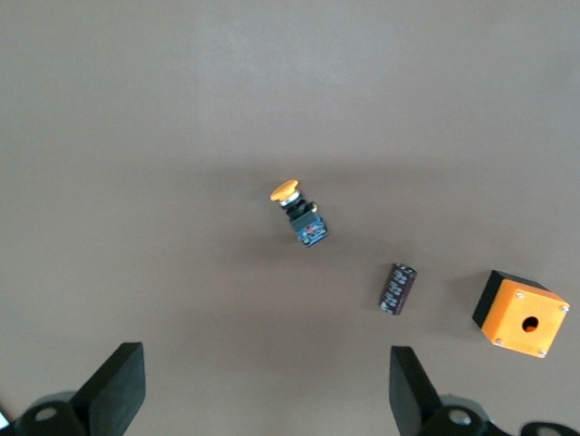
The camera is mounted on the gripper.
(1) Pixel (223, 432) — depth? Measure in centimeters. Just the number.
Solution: 62.4
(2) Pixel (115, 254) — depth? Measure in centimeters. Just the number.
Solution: 55.3
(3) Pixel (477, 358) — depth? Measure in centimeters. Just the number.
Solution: 59.0
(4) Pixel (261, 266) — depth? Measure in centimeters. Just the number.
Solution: 55.6
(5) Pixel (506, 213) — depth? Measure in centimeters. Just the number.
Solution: 53.4
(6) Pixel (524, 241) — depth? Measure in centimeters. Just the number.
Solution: 54.4
